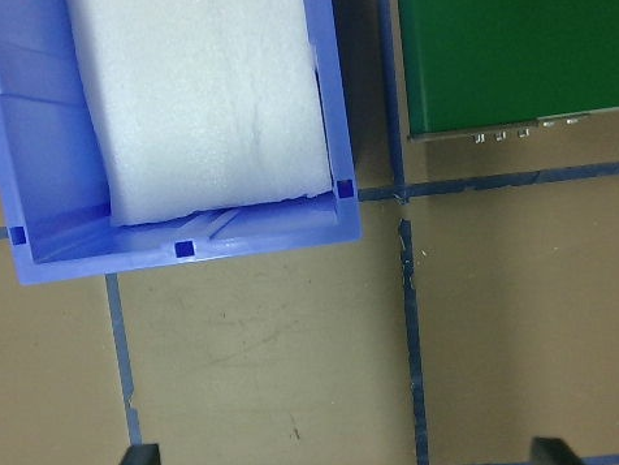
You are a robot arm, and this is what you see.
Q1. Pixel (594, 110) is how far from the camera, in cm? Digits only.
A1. 38.9

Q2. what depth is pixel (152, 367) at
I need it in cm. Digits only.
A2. 49.9

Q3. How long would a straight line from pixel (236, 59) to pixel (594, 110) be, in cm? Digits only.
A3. 24.2

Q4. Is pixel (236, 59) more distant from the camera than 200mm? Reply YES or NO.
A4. YES

